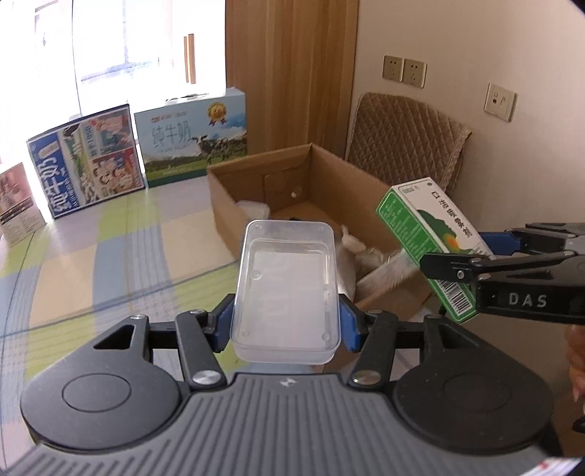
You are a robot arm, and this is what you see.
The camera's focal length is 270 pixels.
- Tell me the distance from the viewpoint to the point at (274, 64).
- 700 millimetres
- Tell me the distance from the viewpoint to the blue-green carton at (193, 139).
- 594 millimetres
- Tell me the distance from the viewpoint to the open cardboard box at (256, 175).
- 470 millimetres
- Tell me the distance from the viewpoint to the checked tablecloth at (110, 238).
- 468 millimetres
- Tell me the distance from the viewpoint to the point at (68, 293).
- 355 millimetres
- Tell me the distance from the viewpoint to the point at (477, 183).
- 640 millimetres
